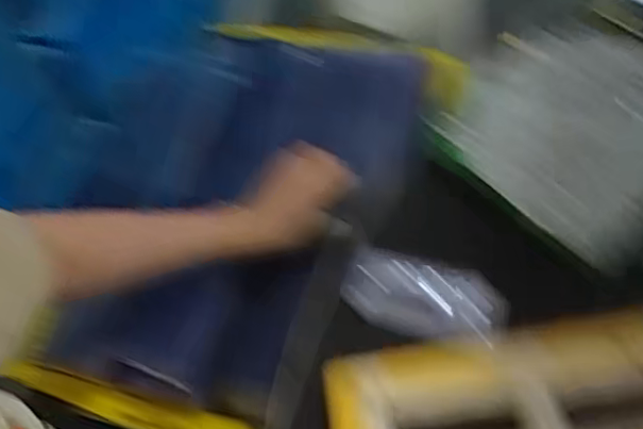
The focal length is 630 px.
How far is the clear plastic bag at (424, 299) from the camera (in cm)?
49.6
